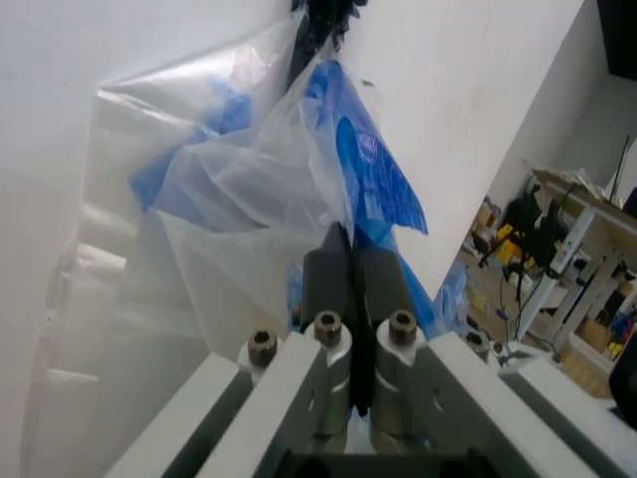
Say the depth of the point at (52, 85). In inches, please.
I'd say 8.1 inches.
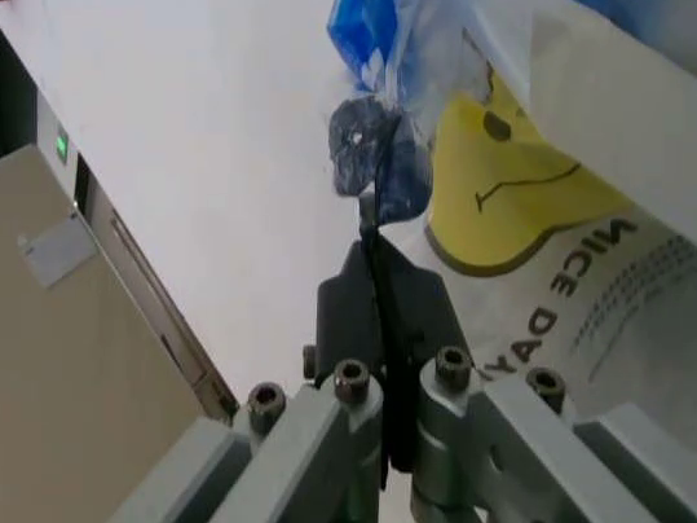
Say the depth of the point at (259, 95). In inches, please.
I'd say 22.5 inches.
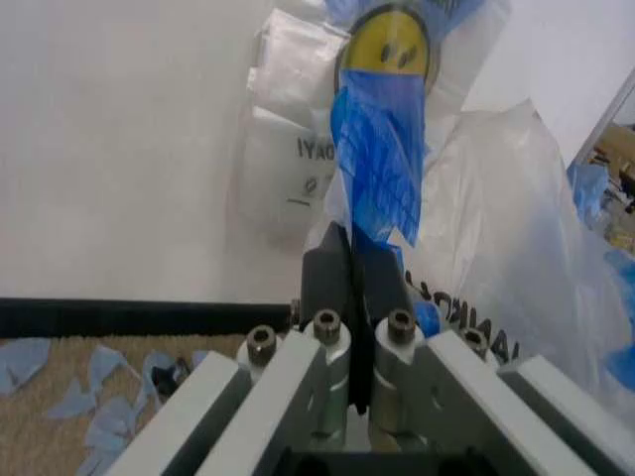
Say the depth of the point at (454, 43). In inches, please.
I'd say 16.3 inches.
